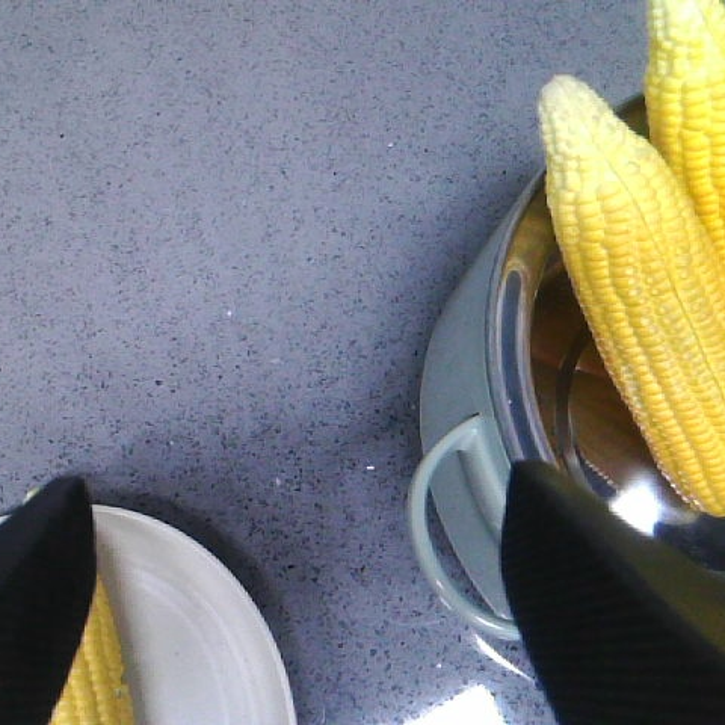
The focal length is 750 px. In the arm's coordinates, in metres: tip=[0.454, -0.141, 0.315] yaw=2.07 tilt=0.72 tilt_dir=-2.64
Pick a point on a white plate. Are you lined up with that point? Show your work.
White plate: at (201, 656)
Spot straight below the gripper: (283, 568)
Gap right in the picture ≈ -0.036 m
Gap up in the picture ≈ -0.037 m
Picture right, in the arm's axes = (cos(yaw), sin(yaw)) = (cos(2.07), sin(2.07)) = (-0.479, 0.878)
Picture up, in the arm's axes = (-sin(yaw), cos(yaw)) = (-0.878, -0.479)
Move = gap right * picture right + gap up * picture up = -0.036 * (-0.479, 0.878) + (-0.037) * (-0.878, -0.479) = (0.050, -0.014) m
Goal = tip + move = (0.454, -0.141) + (0.050, -0.014) = (0.504, -0.155) m
Distance to move = sqrt(0.050^2 + (-0.014)^2) = 0.052 m
Lined up (within 0.02 m)? 0.052 >= 0.02, so no
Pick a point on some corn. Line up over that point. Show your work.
Corn: at (674, 333)
Spot straight below the gripper: (283, 568)
Gap right in the picture ≈ 0.131 m
Gap up in the picture ≈ 0.075 m
Picture right, in the arm's axes = (cos(yaw), sin(yaw)) = (cos(2.07), sin(2.07)) = (-0.479, 0.878)
Picture up, in the arm's axes = (-sin(yaw), cos(yaw)) = (-0.878, -0.479)
Move = gap right * picture right + gap up * picture up = 0.131 * (-0.479, 0.878) + 0.075 * (-0.878, -0.479) = (-0.129, 0.079) m
Goal = tip + move = (0.454, -0.141) + (-0.129, 0.079) = (0.325, -0.062) m
Distance to move = sqrt((-0.129)^2 + 0.079^2) = 0.151 m
Lined up before moving (within 0.02 m)? 0.151 >= 0.02, so no
